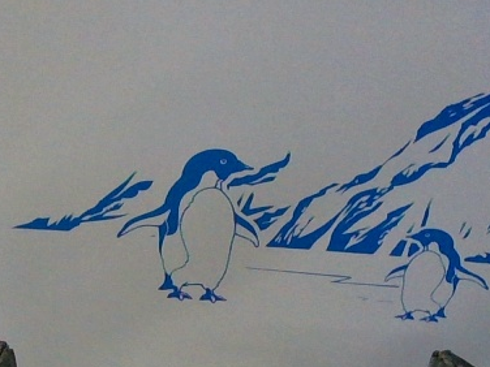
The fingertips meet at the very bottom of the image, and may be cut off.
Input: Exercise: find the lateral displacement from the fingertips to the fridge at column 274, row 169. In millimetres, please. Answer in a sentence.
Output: The side offset from the fingertips to the fridge at column 274, row 169 works out to 60 millimetres right.
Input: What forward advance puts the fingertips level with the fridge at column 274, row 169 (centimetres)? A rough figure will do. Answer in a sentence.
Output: In the pointing direction, the distance still to close between the jaws and the fridge at column 274, row 169 is 26 centimetres.
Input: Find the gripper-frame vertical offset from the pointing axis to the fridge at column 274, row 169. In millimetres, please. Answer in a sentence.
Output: For the arm to point straight at the fridge at column 274, row 169, its up/down shift in the end effector's frame is 58 millimetres down.
